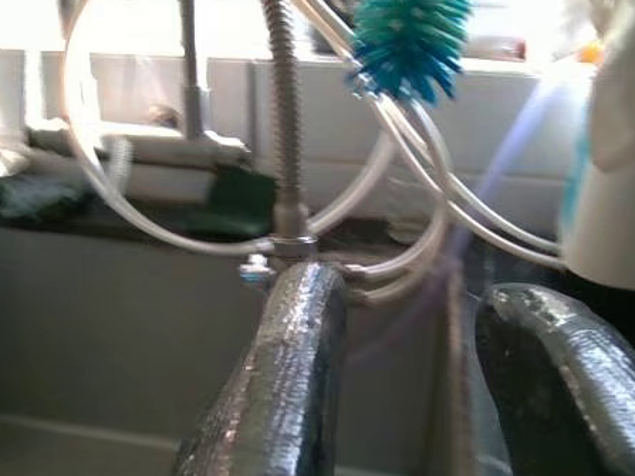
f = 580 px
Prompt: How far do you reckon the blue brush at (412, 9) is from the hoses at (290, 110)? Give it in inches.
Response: About 3.0 inches apart.

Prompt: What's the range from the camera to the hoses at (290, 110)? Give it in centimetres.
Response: Close to 29.6 centimetres.

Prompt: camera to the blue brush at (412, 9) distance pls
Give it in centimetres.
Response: The depth is 27.8 centimetres.

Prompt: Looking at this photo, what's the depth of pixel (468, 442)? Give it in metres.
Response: Around 0.256 metres.

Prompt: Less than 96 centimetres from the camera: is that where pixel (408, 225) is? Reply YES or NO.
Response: YES

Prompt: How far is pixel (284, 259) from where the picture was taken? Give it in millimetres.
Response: It's 322 millimetres away.

